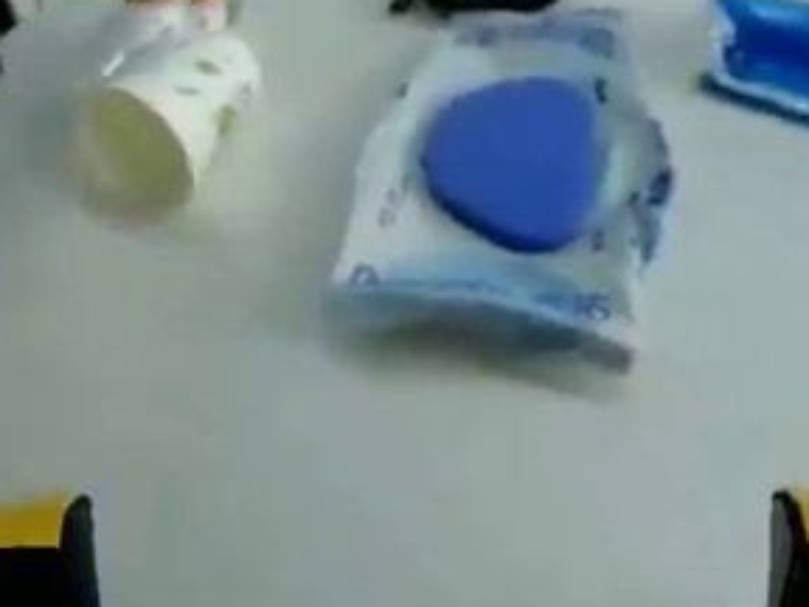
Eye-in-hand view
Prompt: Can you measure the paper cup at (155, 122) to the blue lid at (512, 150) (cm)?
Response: 15.1 cm

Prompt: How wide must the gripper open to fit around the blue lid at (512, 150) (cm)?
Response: 7.7 cm

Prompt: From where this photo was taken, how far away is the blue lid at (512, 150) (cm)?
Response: 24.9 cm

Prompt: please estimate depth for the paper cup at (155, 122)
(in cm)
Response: 22.6 cm

